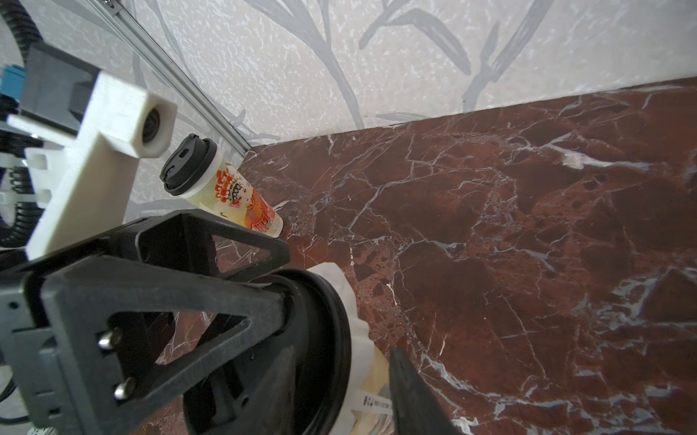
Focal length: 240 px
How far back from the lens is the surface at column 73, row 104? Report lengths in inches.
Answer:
~4.2 in.
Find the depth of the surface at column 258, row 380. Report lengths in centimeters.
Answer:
~11.5 cm.
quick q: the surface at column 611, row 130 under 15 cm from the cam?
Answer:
No.
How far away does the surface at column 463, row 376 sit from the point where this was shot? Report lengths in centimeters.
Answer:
~22.2 cm.
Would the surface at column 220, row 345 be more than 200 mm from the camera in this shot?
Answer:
No.
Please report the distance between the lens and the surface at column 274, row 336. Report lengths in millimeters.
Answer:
~119 mm.
